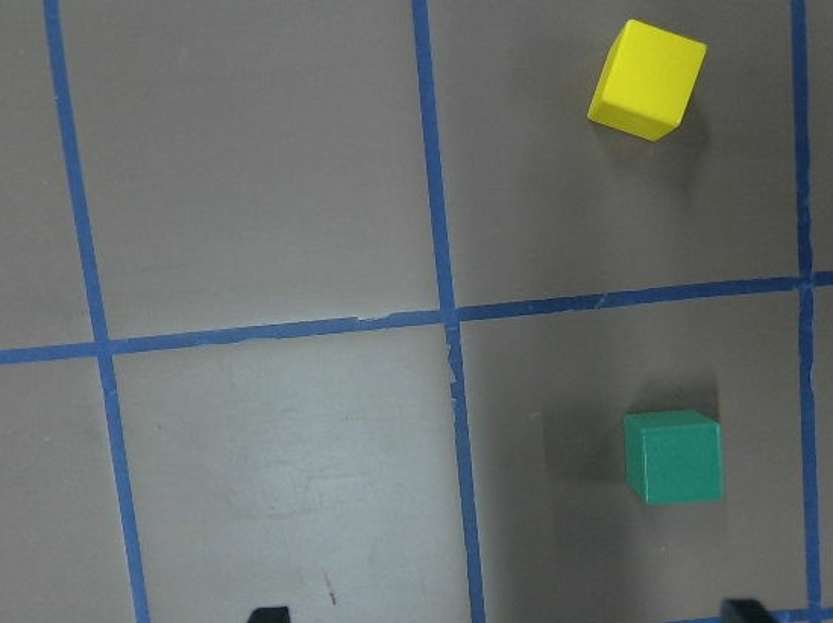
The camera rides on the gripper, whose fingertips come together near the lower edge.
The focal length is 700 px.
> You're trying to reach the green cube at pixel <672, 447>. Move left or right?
right
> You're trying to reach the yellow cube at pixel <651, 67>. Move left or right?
right
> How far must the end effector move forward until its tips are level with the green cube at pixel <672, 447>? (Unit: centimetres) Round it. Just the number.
28
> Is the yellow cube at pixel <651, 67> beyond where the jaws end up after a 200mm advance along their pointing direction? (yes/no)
Yes.
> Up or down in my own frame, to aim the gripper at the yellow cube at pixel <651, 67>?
up
